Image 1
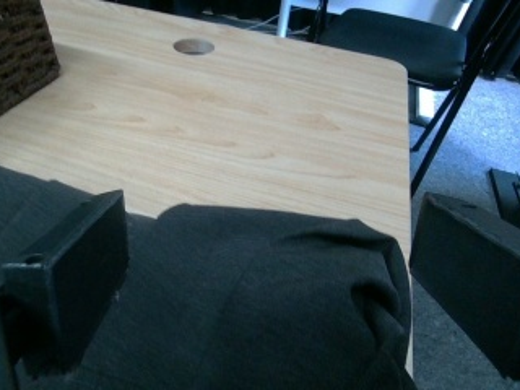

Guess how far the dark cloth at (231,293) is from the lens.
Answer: 0.147 meters.
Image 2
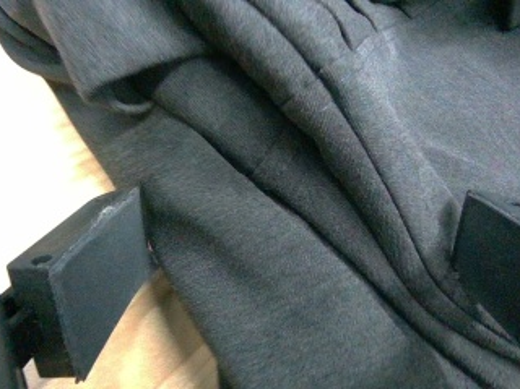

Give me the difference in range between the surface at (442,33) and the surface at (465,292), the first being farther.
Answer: 0.081 meters.
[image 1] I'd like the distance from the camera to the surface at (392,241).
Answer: 0.163 meters.
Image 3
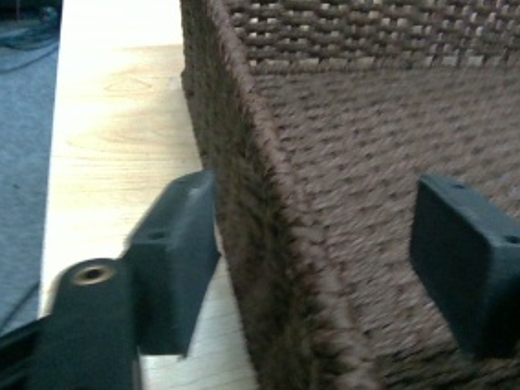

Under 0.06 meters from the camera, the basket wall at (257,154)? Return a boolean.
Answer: False
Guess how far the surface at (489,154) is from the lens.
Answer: 0.271 meters.
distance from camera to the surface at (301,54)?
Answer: 0.297 meters.
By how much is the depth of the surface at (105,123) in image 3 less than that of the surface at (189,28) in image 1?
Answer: 0.194 meters.
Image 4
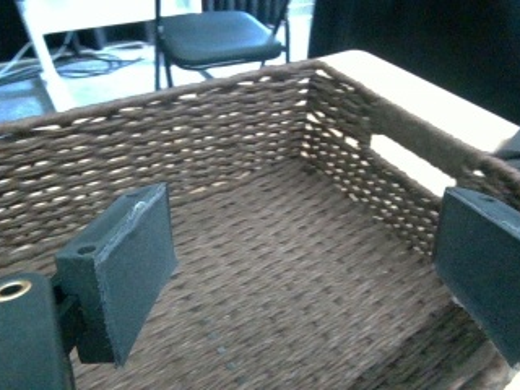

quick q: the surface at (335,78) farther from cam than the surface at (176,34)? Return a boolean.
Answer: False
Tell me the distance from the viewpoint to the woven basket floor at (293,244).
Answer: 0.314 meters.
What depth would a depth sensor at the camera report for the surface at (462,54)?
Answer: 1.298 meters.
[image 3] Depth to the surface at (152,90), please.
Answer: 0.289 meters.
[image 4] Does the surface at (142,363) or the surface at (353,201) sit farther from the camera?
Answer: The surface at (353,201).
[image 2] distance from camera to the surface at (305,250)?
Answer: 0.091 meters.
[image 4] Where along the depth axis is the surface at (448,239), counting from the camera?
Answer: 0.093 meters.
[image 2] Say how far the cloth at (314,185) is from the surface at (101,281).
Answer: 0.056 meters.
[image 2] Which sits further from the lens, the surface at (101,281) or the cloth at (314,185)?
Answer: The cloth at (314,185).
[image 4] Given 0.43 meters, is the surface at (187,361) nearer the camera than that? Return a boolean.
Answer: True
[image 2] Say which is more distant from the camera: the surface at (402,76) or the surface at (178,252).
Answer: The surface at (402,76).
